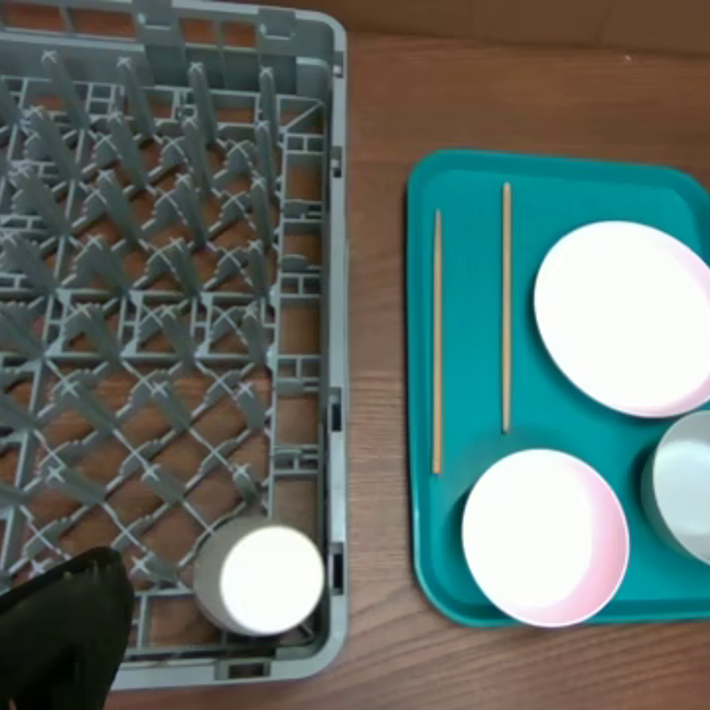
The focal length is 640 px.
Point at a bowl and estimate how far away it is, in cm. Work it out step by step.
Pixel: (545, 519)
Opposite edges: (545, 450), (545, 626)
Span in the image = 626 − 450 = 176 px
Actual span ≈ 11.9 cm
Depth = focal length × actual span ÷ span in the image = 640 × 11.9 ÷ 176 = 43.3 cm
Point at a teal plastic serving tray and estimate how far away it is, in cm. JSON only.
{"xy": [570, 194], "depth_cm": 61.4}
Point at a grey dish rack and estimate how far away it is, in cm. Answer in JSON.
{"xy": [75, 150], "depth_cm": 53.5}
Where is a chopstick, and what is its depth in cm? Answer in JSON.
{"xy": [434, 318], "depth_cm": 53.6}
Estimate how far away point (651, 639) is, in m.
0.477
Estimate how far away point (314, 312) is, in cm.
51.5
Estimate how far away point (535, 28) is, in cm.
66.6
